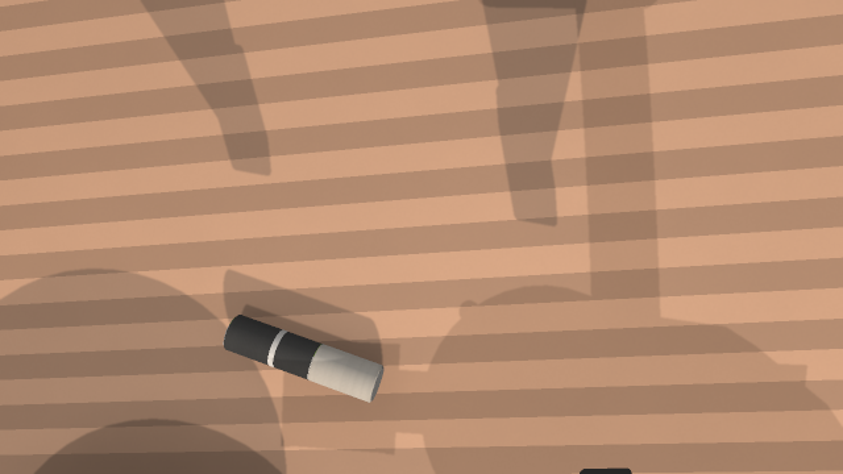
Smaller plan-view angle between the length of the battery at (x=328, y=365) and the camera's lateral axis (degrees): 18°
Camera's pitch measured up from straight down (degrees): 8°
